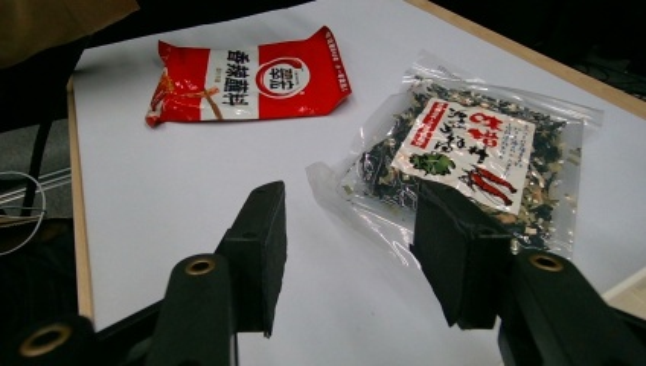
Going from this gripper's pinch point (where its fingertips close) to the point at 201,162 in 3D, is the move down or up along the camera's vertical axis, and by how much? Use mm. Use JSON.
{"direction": "up", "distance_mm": 25}

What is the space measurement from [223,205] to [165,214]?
0.04 meters

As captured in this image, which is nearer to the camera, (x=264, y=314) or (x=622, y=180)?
(x=264, y=314)

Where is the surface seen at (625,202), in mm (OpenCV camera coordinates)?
(241, 15, 262)

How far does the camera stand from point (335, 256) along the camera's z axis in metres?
0.23

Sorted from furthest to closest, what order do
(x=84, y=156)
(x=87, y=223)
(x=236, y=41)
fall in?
1. (x=236, y=41)
2. (x=84, y=156)
3. (x=87, y=223)

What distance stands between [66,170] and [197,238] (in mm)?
1283

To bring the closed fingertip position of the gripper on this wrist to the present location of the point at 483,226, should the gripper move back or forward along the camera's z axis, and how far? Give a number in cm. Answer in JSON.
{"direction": "back", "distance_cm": 3.9}

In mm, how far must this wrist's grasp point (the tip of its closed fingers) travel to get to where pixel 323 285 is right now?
123

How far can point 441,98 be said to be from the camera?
342 mm

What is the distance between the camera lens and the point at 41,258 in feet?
1.08

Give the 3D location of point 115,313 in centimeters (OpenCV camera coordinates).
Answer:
(-13.2, 8.3, 20.9)

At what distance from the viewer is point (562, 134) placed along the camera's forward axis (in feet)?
0.97

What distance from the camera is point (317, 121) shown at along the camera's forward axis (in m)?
0.34

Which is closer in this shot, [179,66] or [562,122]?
[562,122]

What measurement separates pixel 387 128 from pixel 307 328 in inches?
7.18

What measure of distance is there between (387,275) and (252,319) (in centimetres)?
16.3

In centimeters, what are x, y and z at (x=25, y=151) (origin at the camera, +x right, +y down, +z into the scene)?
(-115.6, -12.1, 127.8)

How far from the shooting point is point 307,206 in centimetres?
26.3

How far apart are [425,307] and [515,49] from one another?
1.393 feet

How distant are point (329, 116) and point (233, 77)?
129 mm

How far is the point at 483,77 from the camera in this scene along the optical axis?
0.39 metres

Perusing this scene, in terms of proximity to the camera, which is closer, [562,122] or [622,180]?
[622,180]

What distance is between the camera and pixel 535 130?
0.30 metres

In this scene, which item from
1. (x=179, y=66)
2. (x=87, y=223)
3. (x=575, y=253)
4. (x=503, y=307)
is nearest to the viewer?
(x=503, y=307)

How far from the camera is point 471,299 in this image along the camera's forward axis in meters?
0.07

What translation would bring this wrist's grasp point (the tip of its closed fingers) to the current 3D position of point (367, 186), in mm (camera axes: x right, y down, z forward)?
(26, -4, 146)
